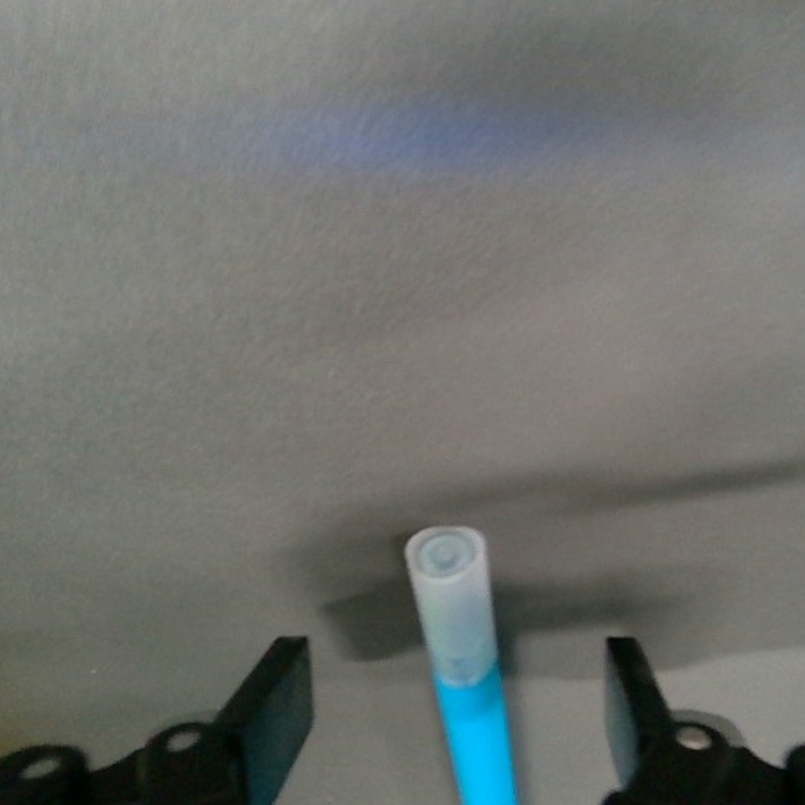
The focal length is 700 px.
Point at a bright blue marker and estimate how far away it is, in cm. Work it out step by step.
Pixel: (467, 734)
Edges: (437, 697), (502, 688)
Span in the image = √((502 - 437)² + (697 - 688)²) = 66 px
Actual span ≈ 1.4 cm
Distance = focal length × actual span / span in the image = 700 × 1.4 / 66 = 14.8 cm
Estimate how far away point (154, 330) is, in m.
0.11
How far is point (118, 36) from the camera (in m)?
0.08
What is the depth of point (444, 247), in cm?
9.7
